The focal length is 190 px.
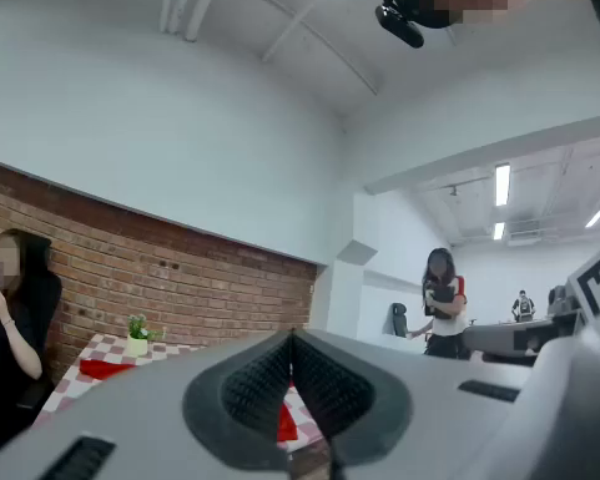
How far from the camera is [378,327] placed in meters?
2.216

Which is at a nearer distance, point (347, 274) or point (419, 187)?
point (347, 274)

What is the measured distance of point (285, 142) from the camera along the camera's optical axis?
1353 millimetres

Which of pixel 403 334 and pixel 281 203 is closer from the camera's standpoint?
pixel 281 203

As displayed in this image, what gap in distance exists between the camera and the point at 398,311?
242.4 centimetres

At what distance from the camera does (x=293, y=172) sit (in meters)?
1.376

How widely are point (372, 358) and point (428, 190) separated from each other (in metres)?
3.642

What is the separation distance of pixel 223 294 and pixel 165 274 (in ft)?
1.202

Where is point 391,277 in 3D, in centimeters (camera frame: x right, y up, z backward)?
(113.1, -46.2, -222.0)

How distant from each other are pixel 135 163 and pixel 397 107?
204.2 centimetres

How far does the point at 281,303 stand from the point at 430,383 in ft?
4.517

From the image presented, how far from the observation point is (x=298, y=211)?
1.368 m

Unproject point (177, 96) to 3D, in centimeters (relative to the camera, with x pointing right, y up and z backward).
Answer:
(-72.4, 87.5, -84.7)

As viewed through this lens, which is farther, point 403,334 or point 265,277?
point 403,334

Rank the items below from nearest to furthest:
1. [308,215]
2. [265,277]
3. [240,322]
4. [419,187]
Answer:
[240,322]
[265,277]
[308,215]
[419,187]

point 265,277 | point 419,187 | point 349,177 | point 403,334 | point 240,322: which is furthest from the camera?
point 419,187

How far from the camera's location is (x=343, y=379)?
68 mm

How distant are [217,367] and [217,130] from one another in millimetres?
1286

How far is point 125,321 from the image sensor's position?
0.711 meters

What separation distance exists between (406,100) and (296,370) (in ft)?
6.867

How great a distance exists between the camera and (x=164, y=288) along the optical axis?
872 millimetres

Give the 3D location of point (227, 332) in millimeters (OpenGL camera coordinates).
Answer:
(-448, -582, -1068)

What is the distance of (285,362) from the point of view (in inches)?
3.81
